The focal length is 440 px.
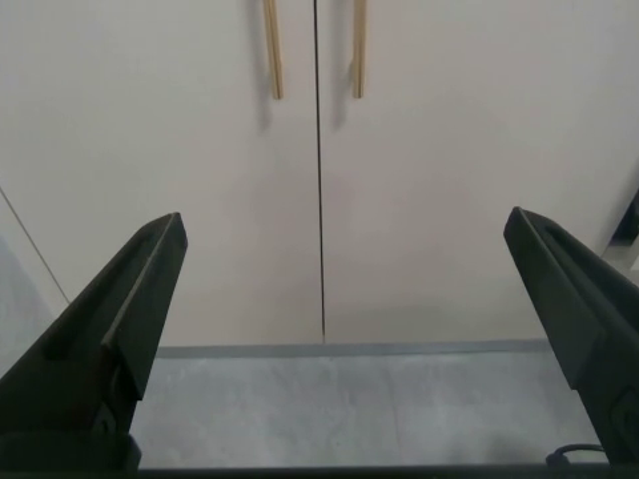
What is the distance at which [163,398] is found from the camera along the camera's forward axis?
2.425 feet

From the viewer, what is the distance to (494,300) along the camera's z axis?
635 mm

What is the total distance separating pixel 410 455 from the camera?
68.3 cm

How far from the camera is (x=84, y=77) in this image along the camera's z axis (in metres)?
0.401

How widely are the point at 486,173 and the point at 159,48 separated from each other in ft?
1.187

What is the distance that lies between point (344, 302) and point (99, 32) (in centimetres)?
43.6

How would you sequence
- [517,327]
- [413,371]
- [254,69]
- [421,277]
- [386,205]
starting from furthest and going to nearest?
[413,371]
[517,327]
[421,277]
[386,205]
[254,69]

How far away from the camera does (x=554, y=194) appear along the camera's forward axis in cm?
51.2

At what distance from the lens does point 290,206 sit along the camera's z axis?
508 mm

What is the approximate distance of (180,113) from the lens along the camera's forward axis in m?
0.427

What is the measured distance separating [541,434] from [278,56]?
70.8cm

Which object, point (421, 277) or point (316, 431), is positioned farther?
point (316, 431)

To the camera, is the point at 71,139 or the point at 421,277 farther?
the point at 421,277

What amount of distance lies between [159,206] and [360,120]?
0.251 meters

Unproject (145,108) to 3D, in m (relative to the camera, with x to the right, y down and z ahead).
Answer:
(-0.172, -0.130, 0.422)

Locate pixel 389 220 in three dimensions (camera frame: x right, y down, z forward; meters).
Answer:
(0.084, -0.023, 0.526)

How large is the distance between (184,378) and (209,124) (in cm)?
51.1

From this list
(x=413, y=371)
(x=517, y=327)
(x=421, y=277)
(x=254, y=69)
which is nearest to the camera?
(x=254, y=69)

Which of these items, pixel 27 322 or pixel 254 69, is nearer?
pixel 254 69

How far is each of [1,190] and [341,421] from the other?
58.8 cm

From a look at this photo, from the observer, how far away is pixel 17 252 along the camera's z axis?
0.548 meters

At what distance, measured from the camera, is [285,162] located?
468mm

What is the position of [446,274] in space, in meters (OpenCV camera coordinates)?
(0.174, 0.049, 0.594)
